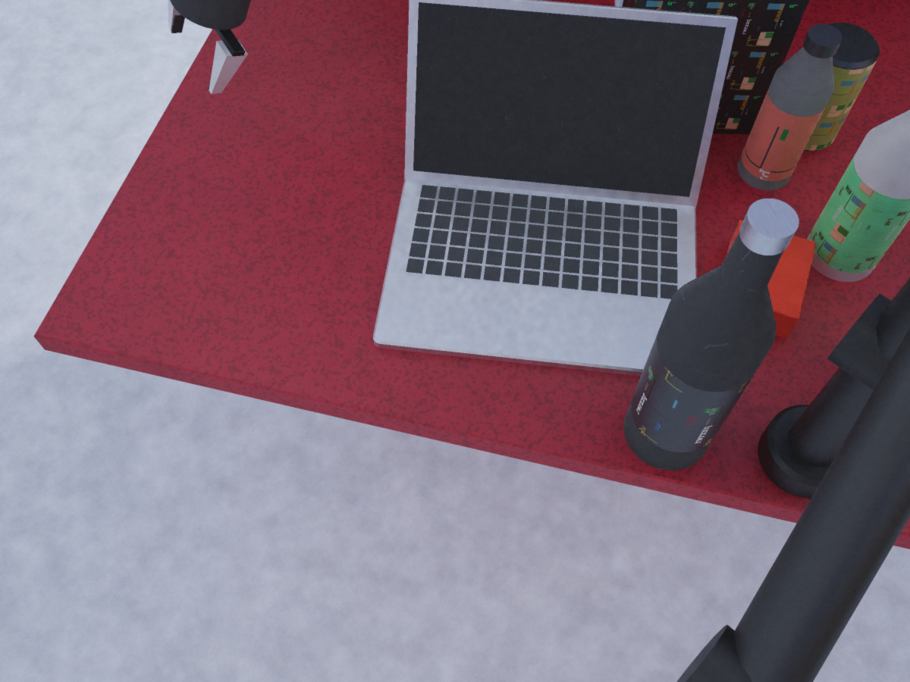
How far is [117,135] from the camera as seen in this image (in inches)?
83.32

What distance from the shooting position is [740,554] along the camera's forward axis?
1584mm

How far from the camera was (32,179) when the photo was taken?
204.5 centimetres

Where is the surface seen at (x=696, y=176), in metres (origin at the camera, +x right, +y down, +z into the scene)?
(0.243, -0.165, 0.868)

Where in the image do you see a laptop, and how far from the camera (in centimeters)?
[550,179], 88.6 centimeters

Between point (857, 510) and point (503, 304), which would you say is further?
point (503, 304)

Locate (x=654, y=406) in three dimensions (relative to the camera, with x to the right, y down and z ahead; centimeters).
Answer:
(15.7, 5.2, 67.8)

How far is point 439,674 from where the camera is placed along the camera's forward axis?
147.8 cm

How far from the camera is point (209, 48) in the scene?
3.354ft

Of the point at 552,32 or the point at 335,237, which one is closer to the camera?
the point at 552,32

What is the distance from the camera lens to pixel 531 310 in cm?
82.0

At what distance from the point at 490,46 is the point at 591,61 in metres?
0.098

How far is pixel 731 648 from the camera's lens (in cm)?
44.6

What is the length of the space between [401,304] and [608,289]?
0.200m

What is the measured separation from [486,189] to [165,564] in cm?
104.8

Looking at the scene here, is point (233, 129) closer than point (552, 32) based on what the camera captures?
No

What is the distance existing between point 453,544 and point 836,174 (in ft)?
3.162

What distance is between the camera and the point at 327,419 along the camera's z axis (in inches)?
67.89
